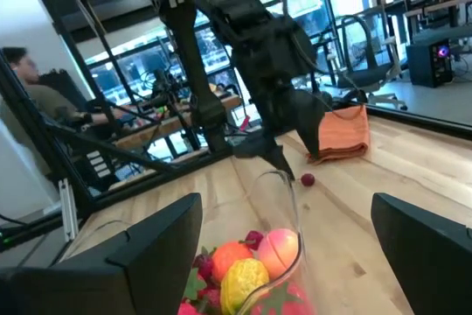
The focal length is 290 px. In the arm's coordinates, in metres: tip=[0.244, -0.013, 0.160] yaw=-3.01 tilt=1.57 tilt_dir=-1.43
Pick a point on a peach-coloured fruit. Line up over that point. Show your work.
Peach-coloured fruit: pixel (278, 250)
Spot straight below the gripper: below the image
Offset right in the image ≈ -0.046 m
Offset up in the image ≈ 0.147 m
Image right, in the arm's axes = (cos(yaw), sin(yaw)) = (cos(-3.01), sin(-3.01)) = (-0.991, -0.131)
Image up, in the arm's axes = (-sin(yaw), cos(yaw)) = (0.131, -0.991)
Move = offset right * image right + offset up * image up = -0.046 * (-0.991, -0.131) + 0.147 * (0.131, -0.991) = (0.065, -0.140) m
Target = tip + move = (0.244, -0.013) + (0.065, -0.140) = (0.309, -0.153) m
Distance to move = sqrt(0.065^2 + (-0.140)^2) = 0.154 m
Lined up to begin with (within 0.02 m)? 0.154 >= 0.02, so no
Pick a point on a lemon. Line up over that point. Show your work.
Lemon: pixel (246, 276)
Spot straight below the gripper: below the image
Offset right in the image ≈ -0.077 m
Offset up in the image ≈ 0.117 m
Image right, in the arm's axes = (cos(yaw), sin(yaw)) = (cos(-3.01), sin(-3.01)) = (-0.991, -0.131)
Image up, in the arm's axes = (-sin(yaw), cos(yaw)) = (0.131, -0.991)
Move = offset right * image right + offset up * image up = -0.077 * (-0.991, -0.131) + 0.117 * (0.131, -0.991) = (0.092, -0.106) m
Target = tip + move = (0.244, -0.013) + (0.092, -0.106) = (0.336, -0.119) m
Distance to move = sqrt(0.092^2 + (-0.106)^2) = 0.140 m
Lined up to begin with (within 0.02 m)? 0.140 >= 0.02, so no
